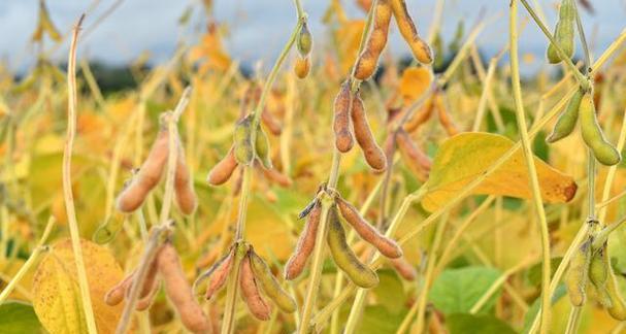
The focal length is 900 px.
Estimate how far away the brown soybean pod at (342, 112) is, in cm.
36.4
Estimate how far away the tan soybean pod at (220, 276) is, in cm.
38.0
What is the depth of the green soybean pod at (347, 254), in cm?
36.5
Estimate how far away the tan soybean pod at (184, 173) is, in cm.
32.0
